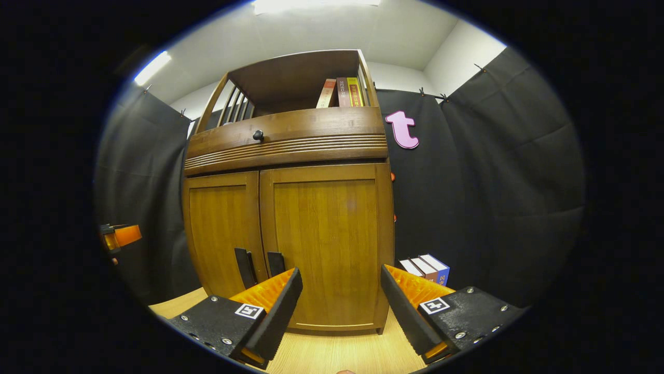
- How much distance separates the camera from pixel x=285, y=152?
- I'd say 29.2 centimeters.
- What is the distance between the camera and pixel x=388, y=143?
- Approximately 71.0 centimeters.
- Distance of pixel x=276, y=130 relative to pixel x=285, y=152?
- Close to 6.3 centimeters.
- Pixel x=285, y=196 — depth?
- Estimated at 29.0 centimeters.
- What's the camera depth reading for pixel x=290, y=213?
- Roughly 28.7 centimeters from the viewpoint.
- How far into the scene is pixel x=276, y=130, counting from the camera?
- It's 29.9 centimeters away.
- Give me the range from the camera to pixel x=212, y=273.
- Somewhere near 28.1 centimeters.
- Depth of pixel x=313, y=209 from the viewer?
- Roughly 28.6 centimeters.
